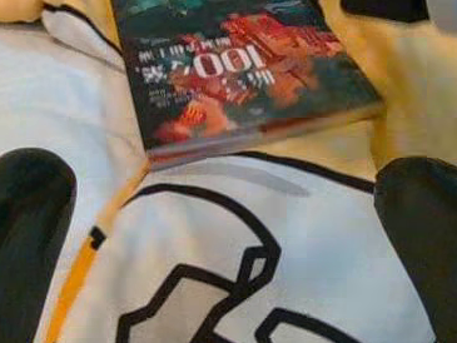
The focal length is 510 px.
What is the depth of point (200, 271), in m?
0.235
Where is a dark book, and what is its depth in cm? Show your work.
Location: (242, 56)
Edge pixels: (127, 73), (328, 27)
Size in pixels = √((328 - 127)² + (73 - 27)²) = 206 px
Actual size ≈ 13.9 cm
Depth = focal length × actual size / size in pixels = 510 × 13.9 / 206 = 34.4 cm
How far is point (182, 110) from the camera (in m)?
0.303
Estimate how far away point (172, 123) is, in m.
0.298
